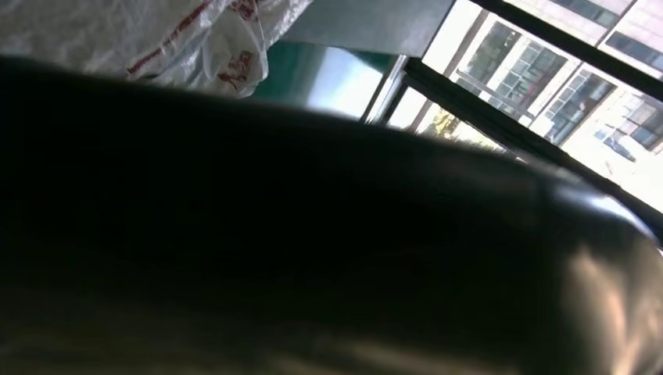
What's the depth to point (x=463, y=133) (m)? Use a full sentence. From the viewpoint of this photo, point (x=463, y=133) is 2.51 meters away.
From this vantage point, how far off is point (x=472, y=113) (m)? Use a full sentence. The depth of point (x=472, y=113) is 2.43 meters.
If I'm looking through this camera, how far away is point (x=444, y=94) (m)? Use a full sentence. From the viewpoint of this photo, point (x=444, y=94) is 2.48 meters away.
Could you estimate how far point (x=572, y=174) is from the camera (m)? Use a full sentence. From where the picture was taken, point (x=572, y=174) is about 2.27 meters away.
